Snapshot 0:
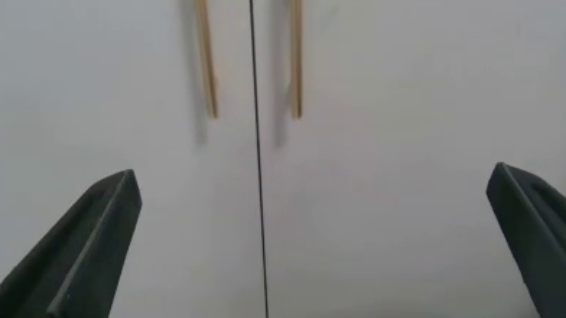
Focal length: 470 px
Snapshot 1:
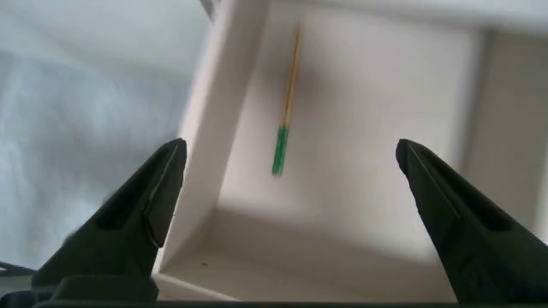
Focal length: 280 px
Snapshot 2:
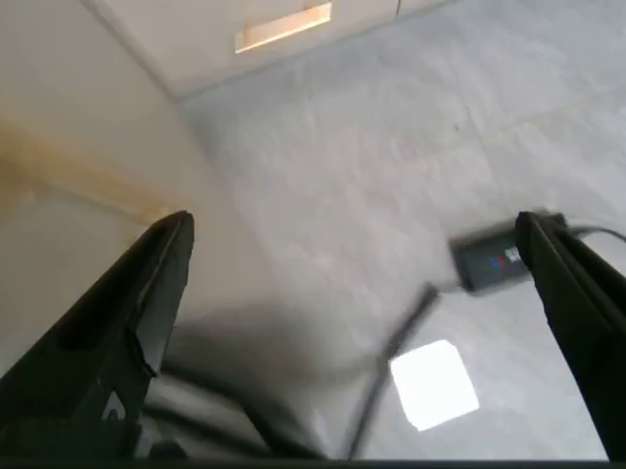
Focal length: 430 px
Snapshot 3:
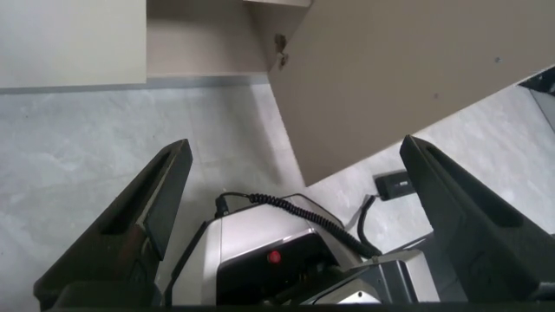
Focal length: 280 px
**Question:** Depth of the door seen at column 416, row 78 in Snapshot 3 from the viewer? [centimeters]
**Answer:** About 52.7 cm

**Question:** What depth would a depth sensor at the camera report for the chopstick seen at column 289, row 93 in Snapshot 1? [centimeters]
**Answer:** About 42.8 cm

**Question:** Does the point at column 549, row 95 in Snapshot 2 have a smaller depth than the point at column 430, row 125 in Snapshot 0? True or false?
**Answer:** False

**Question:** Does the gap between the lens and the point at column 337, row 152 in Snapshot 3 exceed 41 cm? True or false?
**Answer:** True

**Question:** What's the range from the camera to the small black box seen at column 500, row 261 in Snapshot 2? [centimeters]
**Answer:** About 71.5 cm

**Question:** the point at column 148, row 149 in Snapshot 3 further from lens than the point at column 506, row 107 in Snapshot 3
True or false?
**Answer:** False

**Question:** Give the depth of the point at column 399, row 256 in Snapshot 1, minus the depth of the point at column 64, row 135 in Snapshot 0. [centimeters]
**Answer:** -7.3 cm

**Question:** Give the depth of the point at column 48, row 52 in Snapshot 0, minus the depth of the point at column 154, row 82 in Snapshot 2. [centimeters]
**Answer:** -26.7 cm

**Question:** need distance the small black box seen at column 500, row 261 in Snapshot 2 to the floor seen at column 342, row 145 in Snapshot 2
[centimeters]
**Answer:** About 35.2 cm

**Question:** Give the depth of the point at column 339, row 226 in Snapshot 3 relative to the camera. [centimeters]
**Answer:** About 70.5 cm

